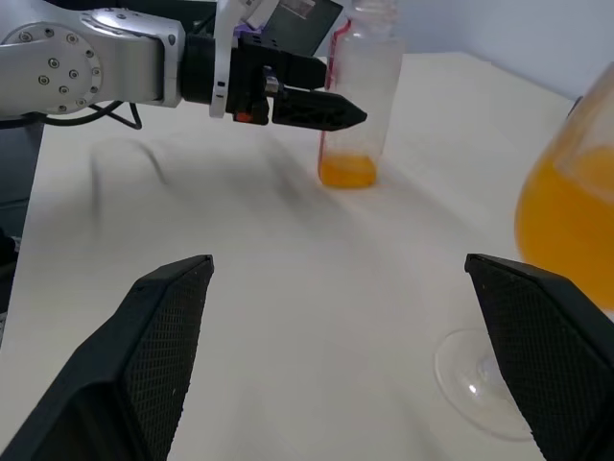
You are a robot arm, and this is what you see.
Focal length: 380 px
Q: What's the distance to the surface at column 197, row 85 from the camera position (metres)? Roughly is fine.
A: 0.28 m
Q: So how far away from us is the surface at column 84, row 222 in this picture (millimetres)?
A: 296 mm
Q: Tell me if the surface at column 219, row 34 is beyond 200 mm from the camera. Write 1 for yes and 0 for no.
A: 1
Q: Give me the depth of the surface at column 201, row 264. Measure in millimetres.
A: 95 mm
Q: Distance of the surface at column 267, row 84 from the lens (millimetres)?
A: 260 mm
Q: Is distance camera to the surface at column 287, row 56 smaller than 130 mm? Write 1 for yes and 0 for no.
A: 0
